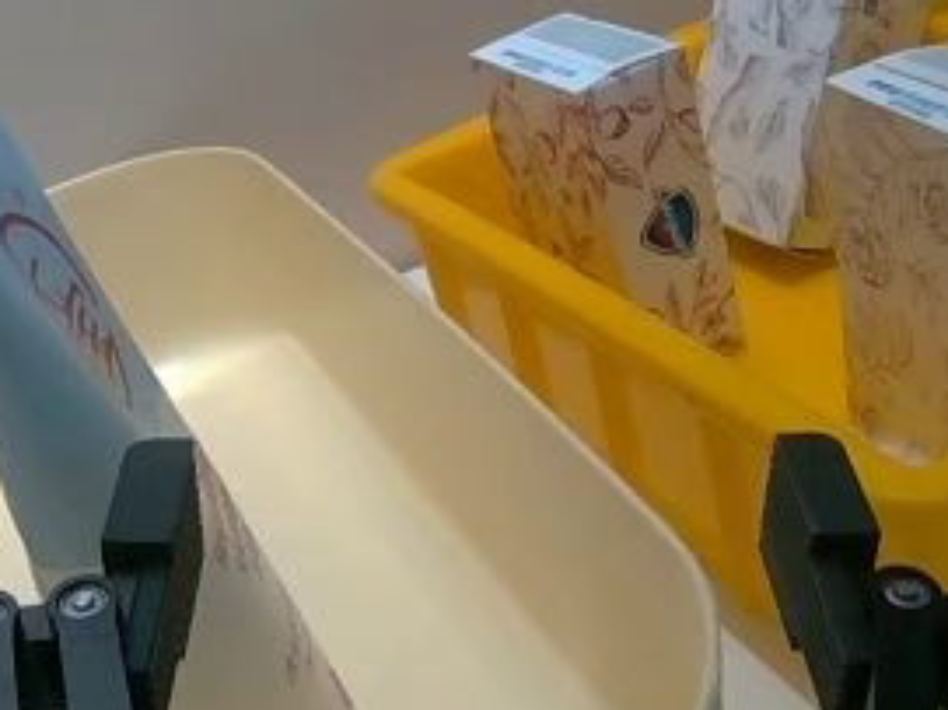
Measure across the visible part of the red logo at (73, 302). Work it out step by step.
True size: about 3.2 cm
Endpoints: (7, 213), (128, 375)
Size in the image = sqrt((128 - 7)^2 + (375 - 213)^2) = 202 px
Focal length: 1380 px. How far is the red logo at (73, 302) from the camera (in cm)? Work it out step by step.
Distance from the camera = focal length * true size / size in the image = 1380 * 3.2 / 202 = 21.9 cm
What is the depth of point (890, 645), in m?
0.152
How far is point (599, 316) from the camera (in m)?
0.318
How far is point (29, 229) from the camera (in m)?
0.216
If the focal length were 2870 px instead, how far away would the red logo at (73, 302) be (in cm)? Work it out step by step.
Distance from the camera = focal length * true size / size in the image = 2870 * 3.2 / 202 = 45.5 cm
